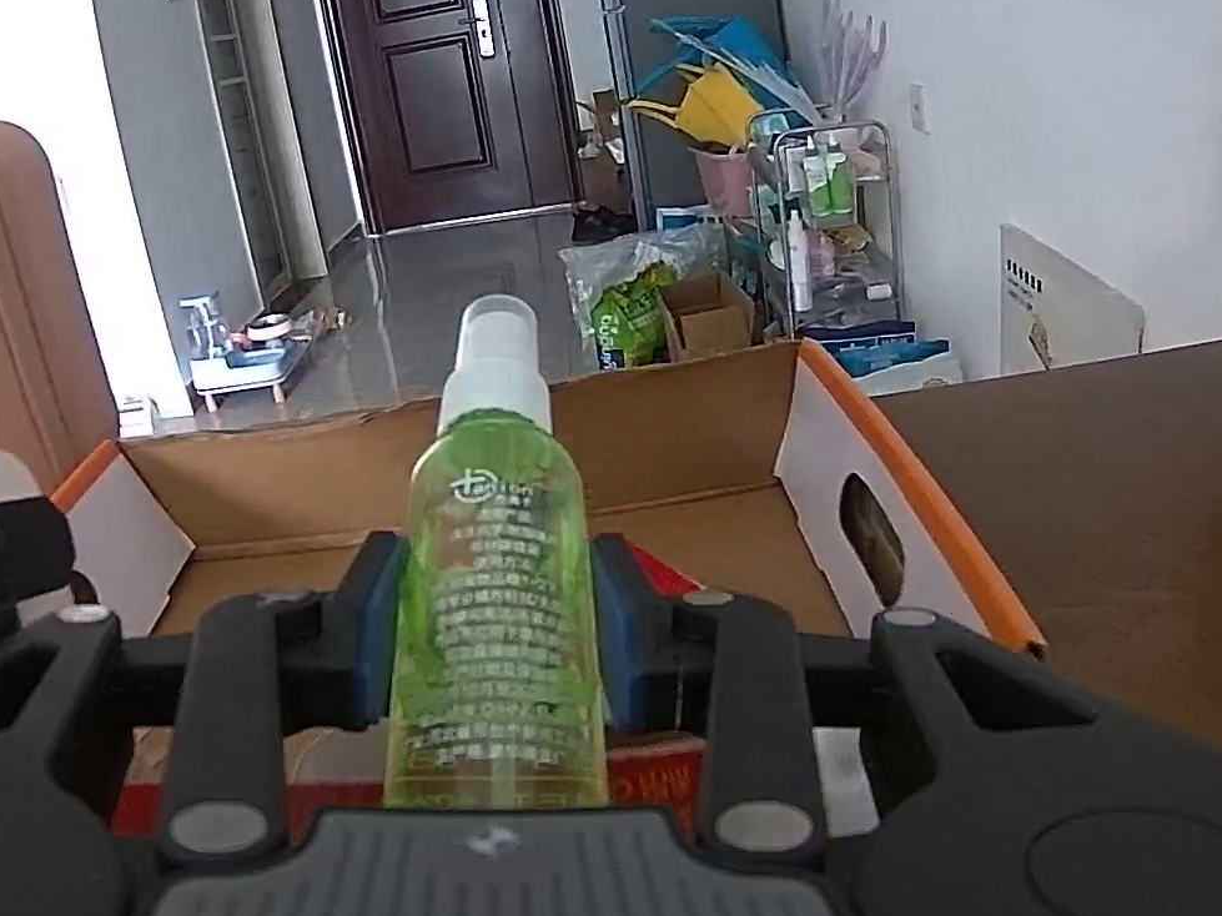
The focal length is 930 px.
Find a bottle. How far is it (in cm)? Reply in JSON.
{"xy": [496, 699], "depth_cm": 10.6}
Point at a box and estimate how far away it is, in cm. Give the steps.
Pixel: (712, 316)
Endpoints: (666, 322), (754, 309)
Size in the image = √((754 − 666)² + (322 − 309)²) = 89 px
Real size ≈ 20.7 cm
Depth = focal length × real size ÷ size in the image = 930 × 20.7 ÷ 89 = 216.3 cm
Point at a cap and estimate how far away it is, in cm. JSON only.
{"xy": [496, 372], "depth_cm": 16.8}
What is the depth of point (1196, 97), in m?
0.70
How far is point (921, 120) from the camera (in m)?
1.57
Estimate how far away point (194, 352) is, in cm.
289.8
